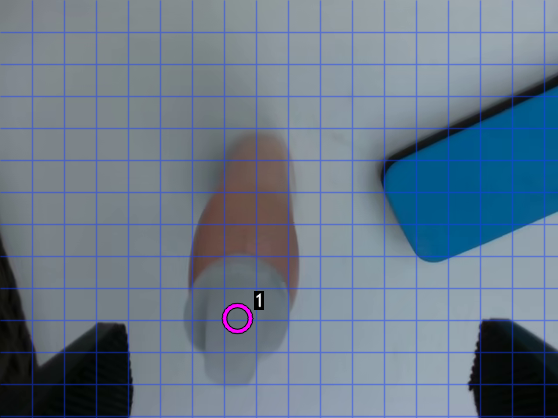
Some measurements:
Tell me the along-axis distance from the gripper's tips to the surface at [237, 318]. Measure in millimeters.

Approximately 11 millimetres.

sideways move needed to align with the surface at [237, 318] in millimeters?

Roughly 15 millimetres to the left.

